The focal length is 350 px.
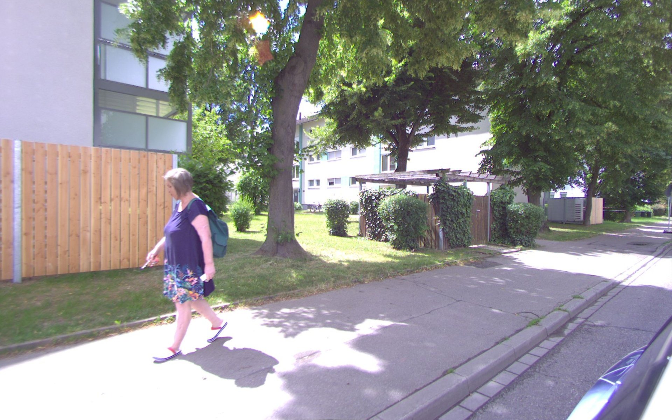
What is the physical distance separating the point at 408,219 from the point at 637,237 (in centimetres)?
1408

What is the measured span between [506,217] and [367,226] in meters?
5.19

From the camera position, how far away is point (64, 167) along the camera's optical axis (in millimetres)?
5197

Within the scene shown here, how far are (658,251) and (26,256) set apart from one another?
17629 mm

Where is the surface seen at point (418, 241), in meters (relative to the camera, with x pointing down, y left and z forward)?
(0.98, -2.49, 10.01)

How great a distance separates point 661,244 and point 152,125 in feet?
62.3

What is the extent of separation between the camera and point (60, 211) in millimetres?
5179

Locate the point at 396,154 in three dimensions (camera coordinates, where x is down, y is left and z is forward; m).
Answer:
(-3.00, -3.96, 21.06)

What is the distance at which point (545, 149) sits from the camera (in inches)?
594

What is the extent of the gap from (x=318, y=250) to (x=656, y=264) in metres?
9.44

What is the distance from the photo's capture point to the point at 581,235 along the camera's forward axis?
16.1 meters

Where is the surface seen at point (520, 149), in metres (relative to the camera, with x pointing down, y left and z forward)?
(-2.52, -8.81, 16.23)

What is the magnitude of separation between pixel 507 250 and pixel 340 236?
5.41 meters

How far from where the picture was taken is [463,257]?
8.85 m

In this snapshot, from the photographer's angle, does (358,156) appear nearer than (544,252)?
No

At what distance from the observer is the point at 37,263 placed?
5.00 meters

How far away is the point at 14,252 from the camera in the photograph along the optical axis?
484 cm

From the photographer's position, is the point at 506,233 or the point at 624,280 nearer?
the point at 624,280

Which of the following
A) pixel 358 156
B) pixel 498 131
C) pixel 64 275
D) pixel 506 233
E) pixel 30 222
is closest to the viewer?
pixel 30 222

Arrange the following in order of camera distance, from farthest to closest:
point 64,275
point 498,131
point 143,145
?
point 498,131 > point 143,145 > point 64,275

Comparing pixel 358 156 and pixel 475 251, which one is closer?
pixel 475 251

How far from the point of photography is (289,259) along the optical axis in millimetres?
7031

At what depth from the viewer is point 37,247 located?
5.01 meters
